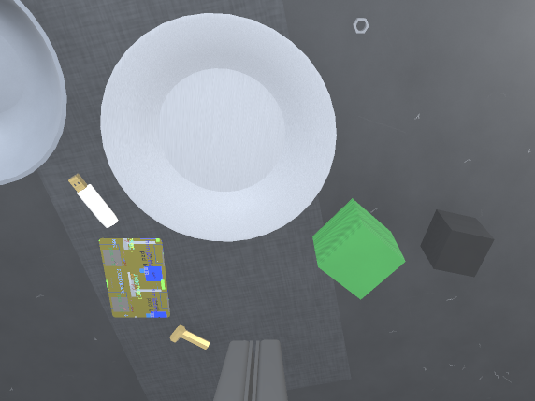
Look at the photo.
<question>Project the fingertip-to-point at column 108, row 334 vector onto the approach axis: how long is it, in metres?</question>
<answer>Around 0.260 m.</answer>
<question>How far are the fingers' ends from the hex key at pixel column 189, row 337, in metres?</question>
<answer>Around 0.333 m.</answer>
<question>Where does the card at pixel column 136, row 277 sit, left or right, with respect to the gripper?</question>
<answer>Left.</answer>
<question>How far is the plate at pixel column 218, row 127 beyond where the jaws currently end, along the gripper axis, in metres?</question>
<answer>Around 0.249 m.</answer>
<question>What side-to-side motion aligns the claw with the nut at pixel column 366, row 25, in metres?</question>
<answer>0.067 m right.</answer>
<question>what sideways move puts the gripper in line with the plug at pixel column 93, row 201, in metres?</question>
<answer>0.144 m left.</answer>
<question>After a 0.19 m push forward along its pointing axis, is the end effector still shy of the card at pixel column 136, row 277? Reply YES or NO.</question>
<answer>YES.</answer>
